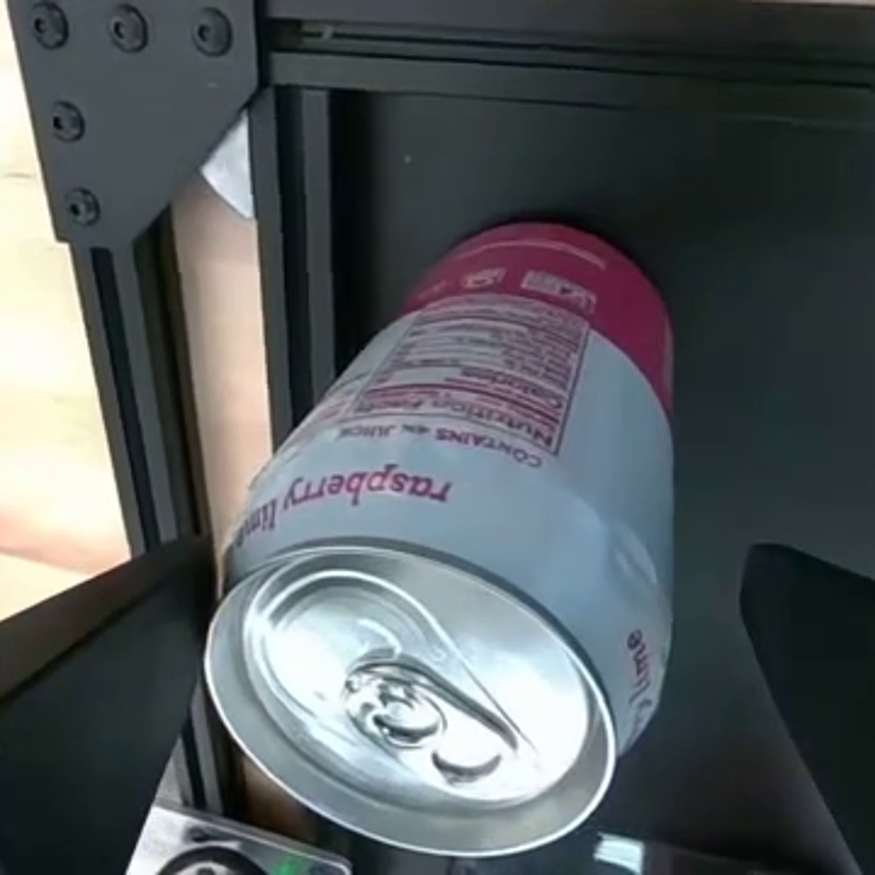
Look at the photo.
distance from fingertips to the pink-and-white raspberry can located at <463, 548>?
2.3cm
